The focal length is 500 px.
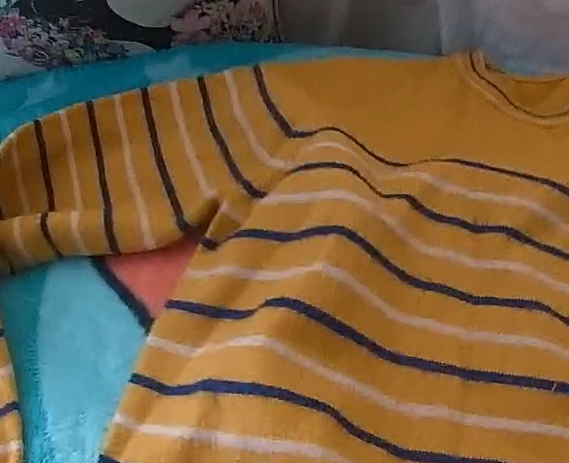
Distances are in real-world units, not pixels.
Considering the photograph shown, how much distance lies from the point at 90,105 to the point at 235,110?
0.10m

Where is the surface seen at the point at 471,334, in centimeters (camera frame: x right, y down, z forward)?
(8.1, 4.4, 20.1)

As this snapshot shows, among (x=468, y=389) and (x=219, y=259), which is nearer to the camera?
(x=468, y=389)

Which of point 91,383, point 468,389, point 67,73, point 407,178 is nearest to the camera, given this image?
point 468,389

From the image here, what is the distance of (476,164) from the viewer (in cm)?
26.7

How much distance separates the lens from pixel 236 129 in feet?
1.03

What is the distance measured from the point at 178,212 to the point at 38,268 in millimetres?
95

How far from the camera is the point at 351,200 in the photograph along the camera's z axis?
23.1 centimetres

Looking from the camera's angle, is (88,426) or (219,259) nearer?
(88,426)

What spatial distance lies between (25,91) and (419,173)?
39.5cm

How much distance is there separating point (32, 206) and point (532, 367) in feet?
0.99

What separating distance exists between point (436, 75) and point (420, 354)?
0.23m

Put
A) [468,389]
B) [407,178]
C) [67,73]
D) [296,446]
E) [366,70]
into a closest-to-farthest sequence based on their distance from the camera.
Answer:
[296,446] → [468,389] → [407,178] → [366,70] → [67,73]

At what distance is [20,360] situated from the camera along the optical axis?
0.23 meters

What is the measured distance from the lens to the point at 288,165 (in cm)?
27.2

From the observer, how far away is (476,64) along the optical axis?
0.34 metres

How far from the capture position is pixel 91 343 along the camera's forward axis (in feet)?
0.76

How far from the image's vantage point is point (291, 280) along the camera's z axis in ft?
0.68

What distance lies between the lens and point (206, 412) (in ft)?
0.59

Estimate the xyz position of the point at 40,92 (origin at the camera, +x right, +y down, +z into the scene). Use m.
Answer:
(-0.237, -0.143, 0.423)

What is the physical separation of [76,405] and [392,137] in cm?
22.8

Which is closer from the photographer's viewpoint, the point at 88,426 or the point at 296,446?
the point at 296,446

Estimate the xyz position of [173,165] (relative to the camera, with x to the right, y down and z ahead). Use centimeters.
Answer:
(-7.0, -4.2, 30.3)
